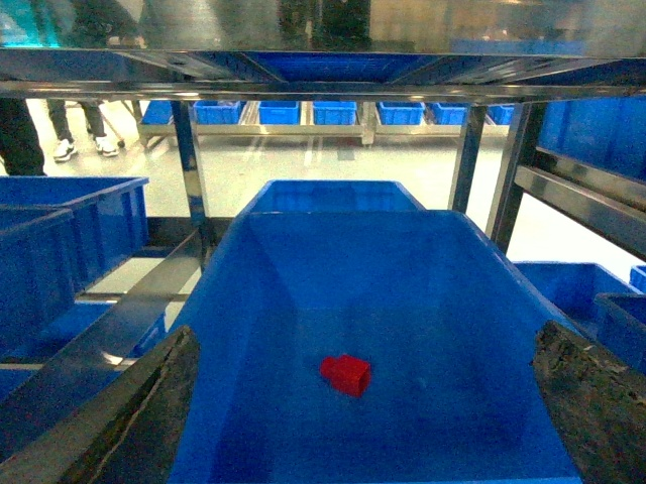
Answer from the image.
How much distance separates the camera from the spot at (494, 308)? Tell me briefly.
Roughly 45.6cm.

Which is closest to the camera between the red block located at (346, 373) and the spot at (321, 208)? Tell me briefly.
the red block located at (346, 373)

How far is the spot at (294, 378) from me, looking through this camera? Tell me briefly.
Depth: 51.8cm.

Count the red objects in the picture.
Just one

Is the spot at (96, 424) in front of the spot at (609, 229), as seen from the camera? Return a boolean.
True

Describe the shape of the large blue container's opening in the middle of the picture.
Its opening is roughly rectangular.

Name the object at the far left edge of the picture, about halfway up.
A blue bin

